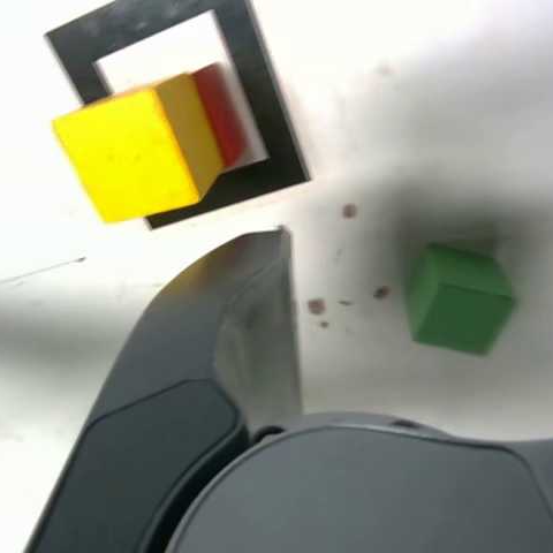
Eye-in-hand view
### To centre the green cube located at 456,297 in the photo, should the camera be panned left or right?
right

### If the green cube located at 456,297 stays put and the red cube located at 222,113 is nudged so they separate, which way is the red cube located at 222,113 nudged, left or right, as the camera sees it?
left

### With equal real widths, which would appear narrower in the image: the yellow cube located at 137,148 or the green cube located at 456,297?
the green cube

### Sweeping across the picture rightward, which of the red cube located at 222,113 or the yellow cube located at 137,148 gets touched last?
the red cube

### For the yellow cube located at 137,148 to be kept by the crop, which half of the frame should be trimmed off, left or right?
right

